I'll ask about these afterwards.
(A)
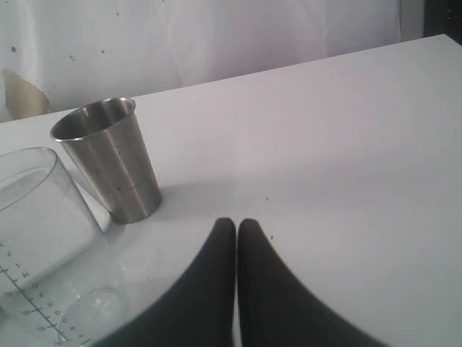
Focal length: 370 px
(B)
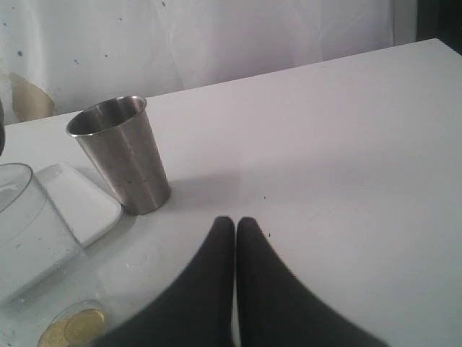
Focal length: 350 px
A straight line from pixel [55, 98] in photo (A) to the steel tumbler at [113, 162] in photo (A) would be 66.7 centimetres long.
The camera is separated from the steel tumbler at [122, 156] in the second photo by 40.2 centimetres.
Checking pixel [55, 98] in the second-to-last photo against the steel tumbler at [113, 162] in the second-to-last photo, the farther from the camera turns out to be pixel [55, 98] in the second-to-last photo.
